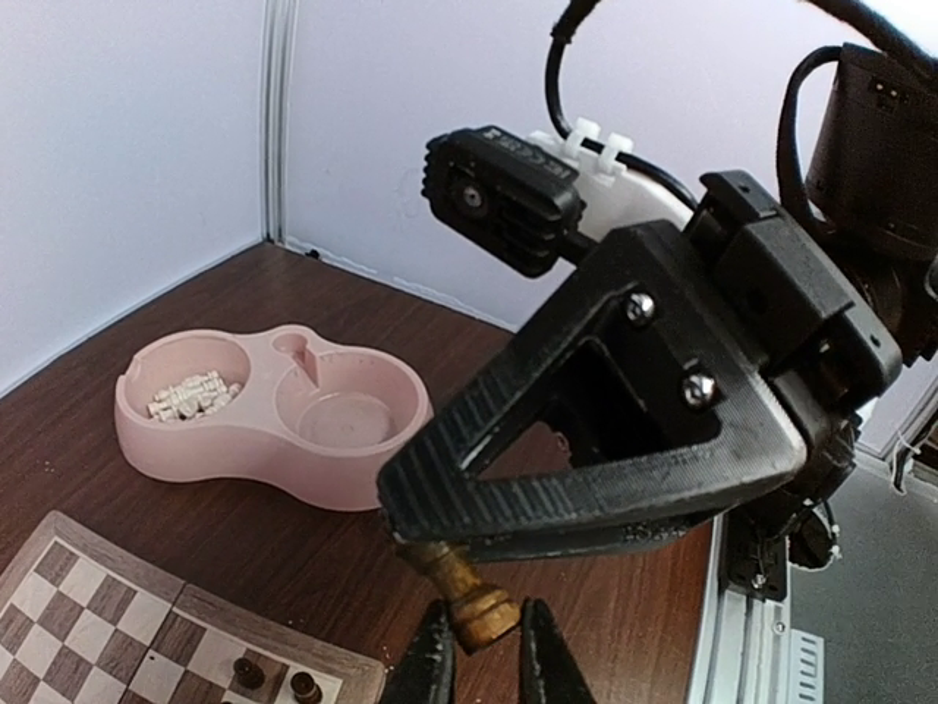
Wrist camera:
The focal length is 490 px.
the pink double bowl seen at (324, 411) distance along gripper axis - 12.5 in
fingertip-to-chessboard seen at (98, 627) lateral offset - Left: 9.8 in
the chessboard seen at (98, 627) along-axis offset from the fingertips - 2.7 in
the chessboard seen at (98, 627) up/down offset (gripper frame) - Down: 6.2 in
the pink double bowl seen at (324, 411) side-to-side offset from the gripper axis - Left: 5.9 in
